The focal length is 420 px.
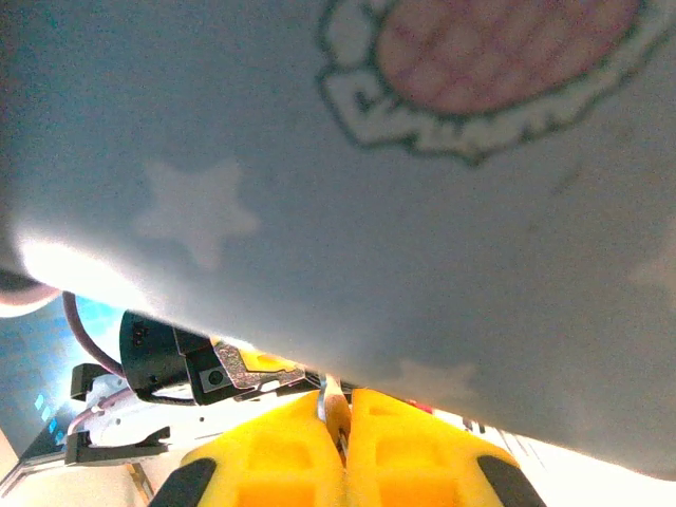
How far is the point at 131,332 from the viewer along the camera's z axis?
9.34 inches

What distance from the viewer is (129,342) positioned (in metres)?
0.234

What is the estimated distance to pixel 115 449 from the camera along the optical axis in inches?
14.92

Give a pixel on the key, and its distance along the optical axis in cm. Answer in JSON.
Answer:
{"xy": [335, 397], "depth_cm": 8.2}

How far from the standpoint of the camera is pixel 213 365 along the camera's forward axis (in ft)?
0.591

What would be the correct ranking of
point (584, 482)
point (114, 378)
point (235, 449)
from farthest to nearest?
point (114, 378) → point (584, 482) → point (235, 449)

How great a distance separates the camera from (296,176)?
0.163 ft

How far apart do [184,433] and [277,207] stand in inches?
17.55

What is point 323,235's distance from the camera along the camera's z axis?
0.052 metres

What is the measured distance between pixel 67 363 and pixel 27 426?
0.192 metres

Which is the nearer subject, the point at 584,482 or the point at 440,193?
the point at 440,193

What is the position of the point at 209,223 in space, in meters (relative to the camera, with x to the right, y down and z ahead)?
(-0.017, -0.004, 0.053)

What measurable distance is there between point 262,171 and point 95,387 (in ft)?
1.411

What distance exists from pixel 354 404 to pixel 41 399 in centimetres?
105.9

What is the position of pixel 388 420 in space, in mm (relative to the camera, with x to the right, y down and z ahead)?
(9, 29, 74)

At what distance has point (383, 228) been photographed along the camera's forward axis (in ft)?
0.167

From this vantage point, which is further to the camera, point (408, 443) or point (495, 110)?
point (408, 443)

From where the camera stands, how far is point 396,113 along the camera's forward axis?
0.150 ft
